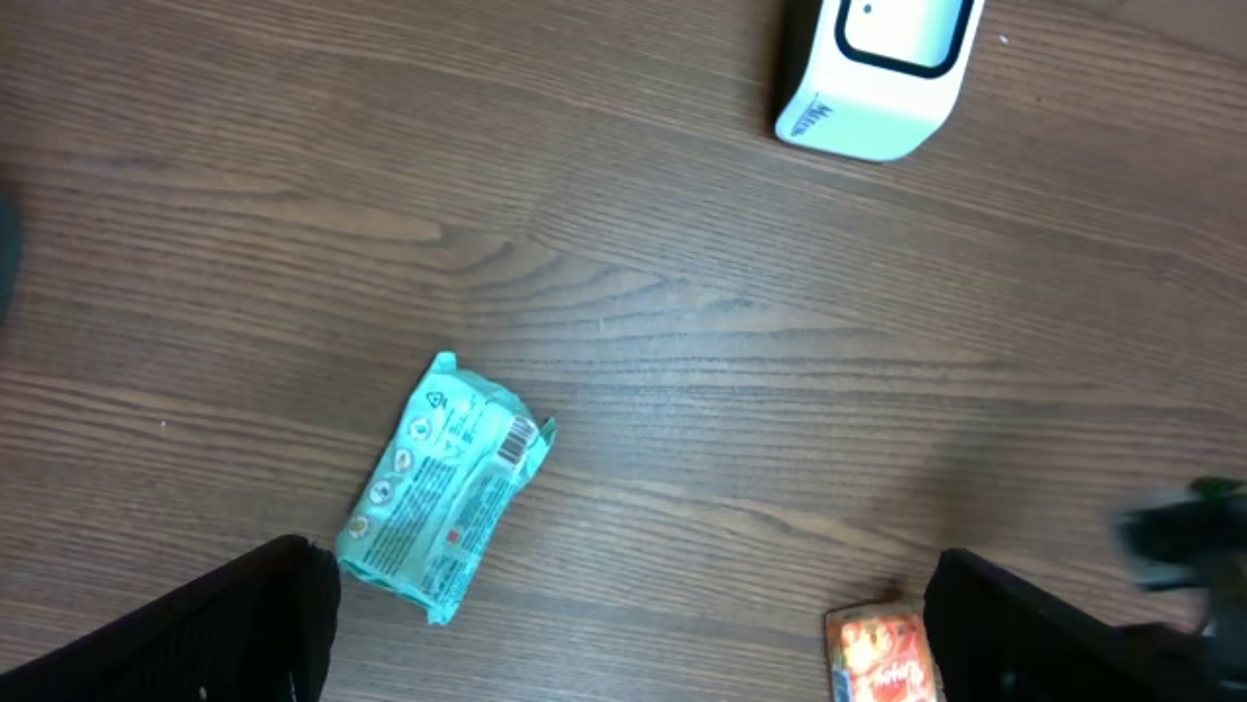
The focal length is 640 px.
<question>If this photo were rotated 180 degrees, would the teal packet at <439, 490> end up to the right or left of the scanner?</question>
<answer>right</answer>
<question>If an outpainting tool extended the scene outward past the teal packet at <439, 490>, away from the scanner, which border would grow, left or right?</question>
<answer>left</answer>
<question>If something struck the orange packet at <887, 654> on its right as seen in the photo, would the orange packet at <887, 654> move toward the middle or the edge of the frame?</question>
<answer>the middle</answer>
